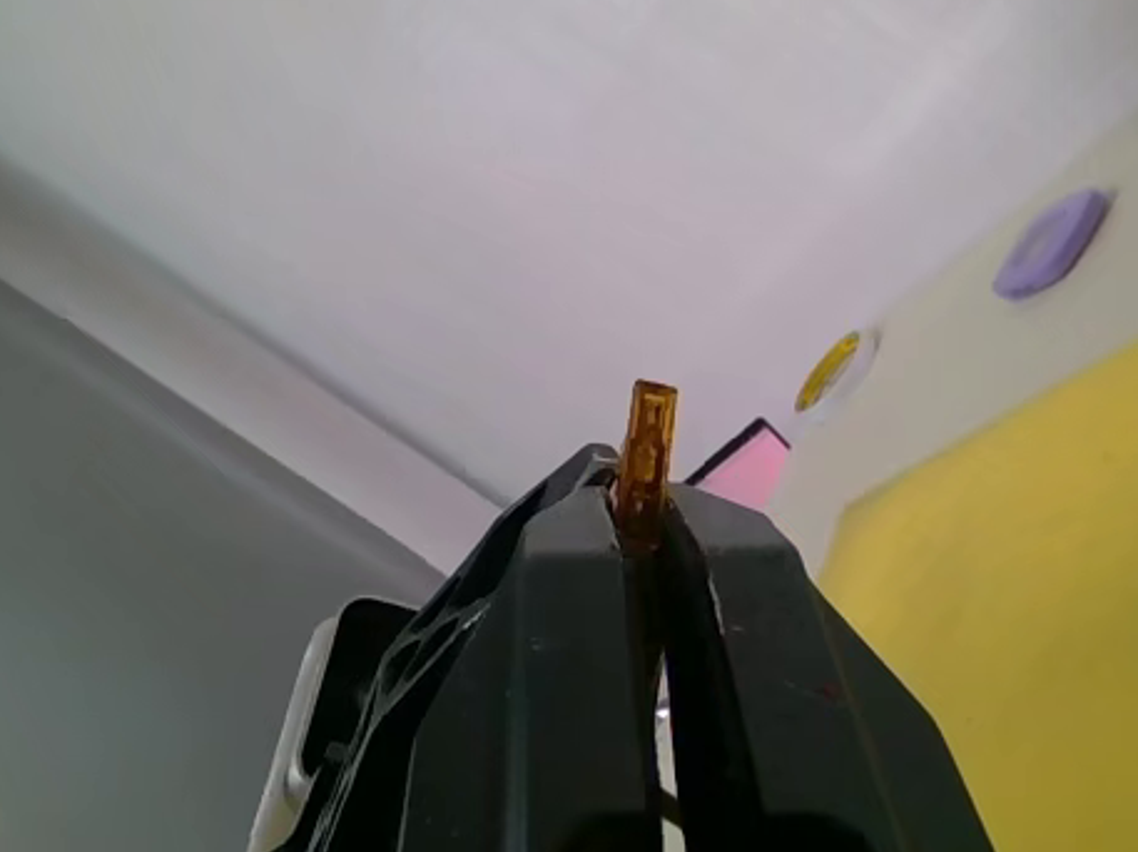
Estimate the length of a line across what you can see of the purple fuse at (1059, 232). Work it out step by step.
True size ~ 7.0 cm
Opposite edges: (1016, 297), (1089, 190)
Apparent size = sqrt((1089 - 1016)**2 + (297 - 190)**2) = 130 px
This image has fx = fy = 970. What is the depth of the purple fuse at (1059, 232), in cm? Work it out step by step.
Depth = focal length * true size / apparent size = 970 * 7.0 / 130 = 52.2 cm
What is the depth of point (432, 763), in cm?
6.1
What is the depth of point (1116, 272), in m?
0.488
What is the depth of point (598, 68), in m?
0.790
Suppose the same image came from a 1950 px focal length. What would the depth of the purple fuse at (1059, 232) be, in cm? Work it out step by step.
Depth = focal length * true size / apparent size = 1950 * 7.0 / 130 = 105.0 cm
